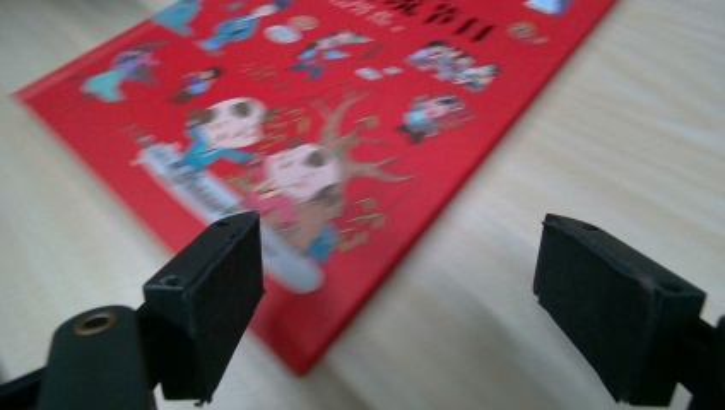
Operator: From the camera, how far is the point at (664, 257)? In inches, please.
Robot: around 4.8 in
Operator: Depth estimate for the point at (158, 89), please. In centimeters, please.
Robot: around 15.6 cm
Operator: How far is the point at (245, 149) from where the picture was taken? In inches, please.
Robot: around 5.4 in
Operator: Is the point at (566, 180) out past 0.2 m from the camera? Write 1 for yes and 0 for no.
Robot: 0
